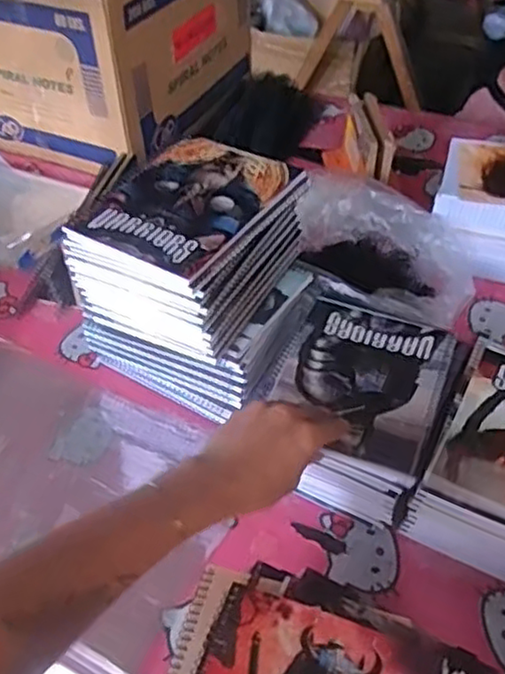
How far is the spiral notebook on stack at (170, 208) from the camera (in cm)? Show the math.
Opposite edges: (65, 239), (306, 178)
True span ≈ 24.2 cm
Span in pixels = √((306 - 65)² + (239 - 178)²) = 249 px
Focal length ≈ 670 px
Depth = focal length × true span / span in pixels = 670 × 24.2 / 249 = 65.1 cm
